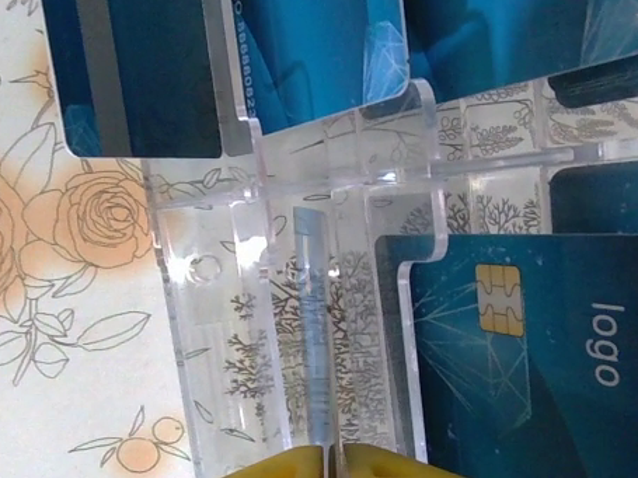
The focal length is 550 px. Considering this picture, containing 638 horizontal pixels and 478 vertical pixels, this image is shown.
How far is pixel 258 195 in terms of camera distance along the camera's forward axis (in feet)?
0.47

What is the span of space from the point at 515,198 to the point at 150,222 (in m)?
0.10

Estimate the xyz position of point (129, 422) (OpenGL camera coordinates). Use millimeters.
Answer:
(-53, -52, -153)

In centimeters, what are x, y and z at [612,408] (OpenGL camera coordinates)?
(3.9, -2.3, -7.1)

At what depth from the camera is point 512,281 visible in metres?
0.08

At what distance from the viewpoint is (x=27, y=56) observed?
0.14 meters

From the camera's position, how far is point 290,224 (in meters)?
0.14

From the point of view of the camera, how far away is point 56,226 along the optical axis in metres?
0.15

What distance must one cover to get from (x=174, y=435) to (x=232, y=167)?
77mm

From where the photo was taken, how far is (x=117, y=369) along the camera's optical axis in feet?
0.50

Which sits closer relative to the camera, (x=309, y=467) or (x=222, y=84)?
(x=309, y=467)

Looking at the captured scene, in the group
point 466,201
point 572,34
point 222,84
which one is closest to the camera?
point 572,34

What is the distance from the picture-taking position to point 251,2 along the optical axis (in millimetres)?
109

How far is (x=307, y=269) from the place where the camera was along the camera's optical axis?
141 mm

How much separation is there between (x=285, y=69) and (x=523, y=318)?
2.42 inches

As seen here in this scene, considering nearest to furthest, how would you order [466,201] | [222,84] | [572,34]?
[572,34] < [466,201] < [222,84]

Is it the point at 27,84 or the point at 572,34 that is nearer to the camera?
the point at 572,34

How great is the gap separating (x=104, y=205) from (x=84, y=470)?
7.5 cm

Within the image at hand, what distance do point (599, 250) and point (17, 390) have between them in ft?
0.49

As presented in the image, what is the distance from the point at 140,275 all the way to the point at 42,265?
26mm

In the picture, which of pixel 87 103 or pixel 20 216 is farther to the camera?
pixel 20 216

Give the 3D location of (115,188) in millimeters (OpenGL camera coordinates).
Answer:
(-54, 13, -148)

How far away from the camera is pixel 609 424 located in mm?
72
